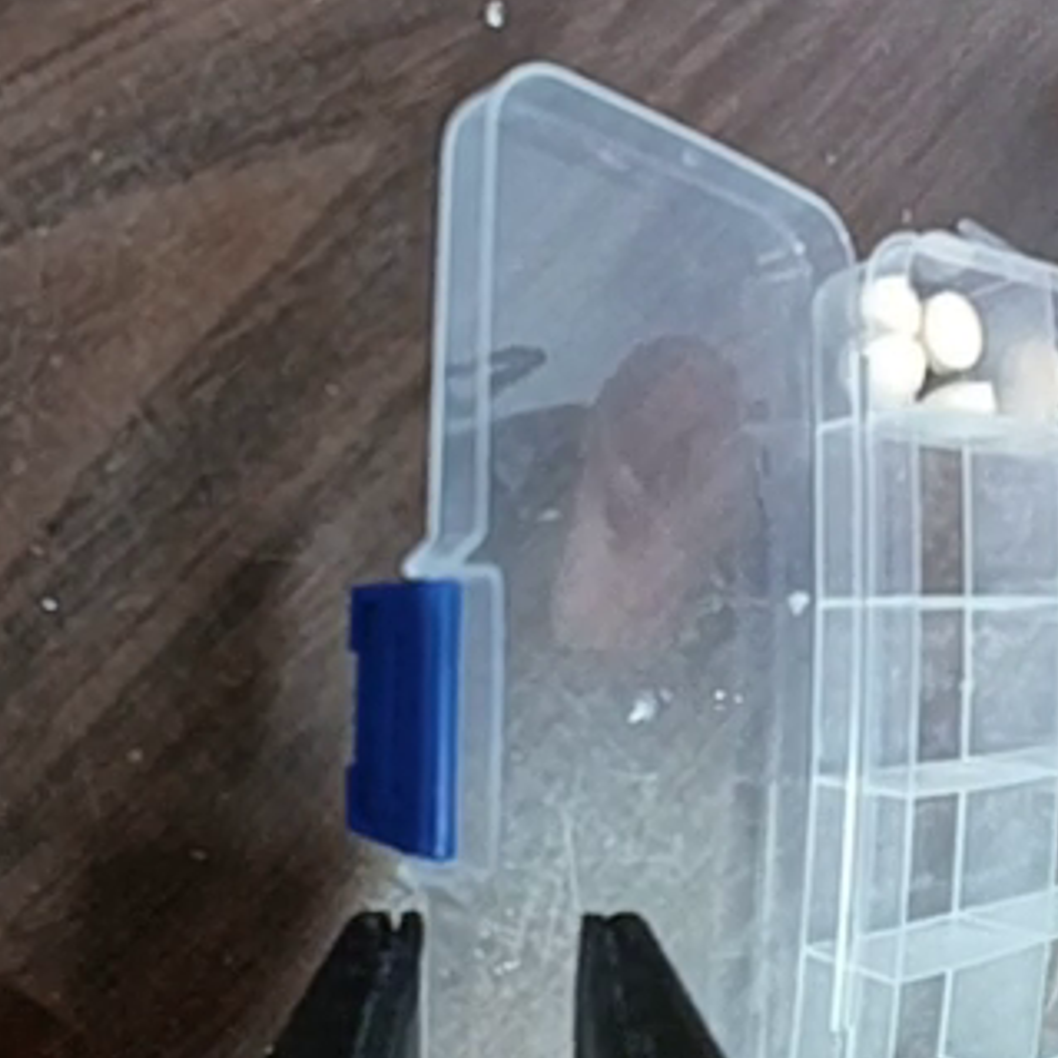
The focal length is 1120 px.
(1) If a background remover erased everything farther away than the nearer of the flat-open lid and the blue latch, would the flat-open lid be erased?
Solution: yes
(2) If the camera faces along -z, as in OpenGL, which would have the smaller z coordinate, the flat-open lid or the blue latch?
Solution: the flat-open lid
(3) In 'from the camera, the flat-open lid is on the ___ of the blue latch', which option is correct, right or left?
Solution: right
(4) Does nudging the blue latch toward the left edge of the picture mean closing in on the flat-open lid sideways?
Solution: no
